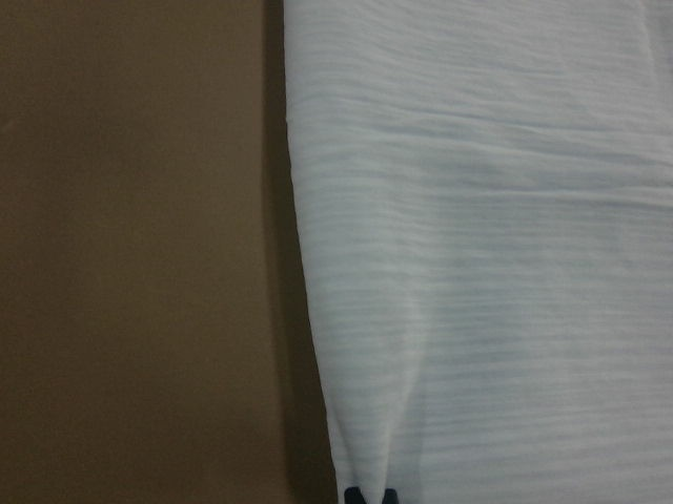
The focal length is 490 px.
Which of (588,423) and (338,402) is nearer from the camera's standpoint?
(338,402)

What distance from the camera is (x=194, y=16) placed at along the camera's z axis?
0.187 meters

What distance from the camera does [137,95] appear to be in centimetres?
17.6

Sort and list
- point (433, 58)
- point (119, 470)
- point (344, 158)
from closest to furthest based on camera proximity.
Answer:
point (119, 470) → point (344, 158) → point (433, 58)

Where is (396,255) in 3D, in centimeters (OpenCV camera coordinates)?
(2.1, 0.0, 17.3)

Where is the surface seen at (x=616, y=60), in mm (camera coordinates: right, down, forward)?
(126, -88, 219)

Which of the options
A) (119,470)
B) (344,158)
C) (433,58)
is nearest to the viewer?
(119,470)

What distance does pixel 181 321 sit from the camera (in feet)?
0.526

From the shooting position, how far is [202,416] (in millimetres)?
155

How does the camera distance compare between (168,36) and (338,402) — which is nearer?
(338,402)

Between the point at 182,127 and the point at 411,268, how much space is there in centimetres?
9.7

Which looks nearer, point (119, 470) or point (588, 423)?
point (119, 470)

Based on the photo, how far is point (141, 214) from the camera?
16.6cm

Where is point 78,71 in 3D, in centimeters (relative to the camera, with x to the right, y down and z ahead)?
(-9.2, -6.5, 17.4)

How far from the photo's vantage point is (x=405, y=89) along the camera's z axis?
0.631 feet

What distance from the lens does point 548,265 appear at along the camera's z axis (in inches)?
7.45

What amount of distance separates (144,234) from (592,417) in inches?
6.76

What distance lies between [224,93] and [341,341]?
0.101m

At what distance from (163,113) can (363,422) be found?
0.418 feet

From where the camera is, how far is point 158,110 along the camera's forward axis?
0.576 feet

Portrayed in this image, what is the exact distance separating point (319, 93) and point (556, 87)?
0.341 ft

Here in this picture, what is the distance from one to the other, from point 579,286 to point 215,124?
0.151 metres

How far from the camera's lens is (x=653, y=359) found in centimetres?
18.9
